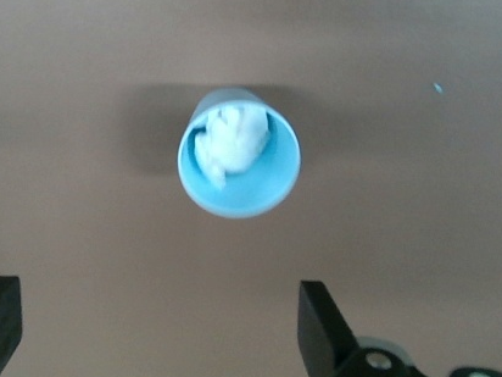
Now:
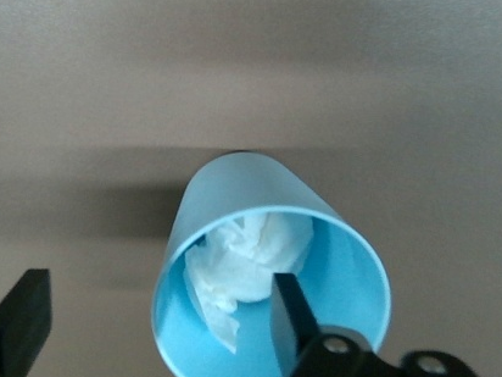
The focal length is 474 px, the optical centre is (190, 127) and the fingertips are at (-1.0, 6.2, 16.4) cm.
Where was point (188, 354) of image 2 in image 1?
[199, 189]
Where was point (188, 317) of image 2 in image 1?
[197, 174]
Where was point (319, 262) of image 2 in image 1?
[272, 147]
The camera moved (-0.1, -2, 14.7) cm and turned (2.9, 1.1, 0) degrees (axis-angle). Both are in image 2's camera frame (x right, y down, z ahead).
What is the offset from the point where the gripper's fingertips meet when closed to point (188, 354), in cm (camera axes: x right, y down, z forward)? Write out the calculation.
Match in image 1: (199, 189)
Lens distortion: small
Without the rotation = (199, 189) rotated by (-2.9, -1.1, 0) degrees = (190, 214)
Parallax in y = 214 - 354 = -140 px
Pixels from centre = 214 - 127 = 87 px
Depth = (focal length * move down - pixels from centre * move ahead) / parallax = (474 * (-2) - 87 * 14.7) / (-140) = (-948 - 1278.9) / (-140) = -2226.9 / (-140) = 15.9 cm
Right of the camera = (x - centre x) * depth / focal length = (188 - 190) * 15.9 / 474 = -0.1 cm
Down from the camera = (y - centre y) * depth / focal length = (354 - 127) * 15.9 / 474 = 7.6 cm
Offset = (right, down, depth) - fingertips = (-0.1, 7.6, 15.9) - (-1.0, 6.2, 16.4) = (0.9, 1.4, -0.5) cm
Would the fingertips close on that exact spot? maybe
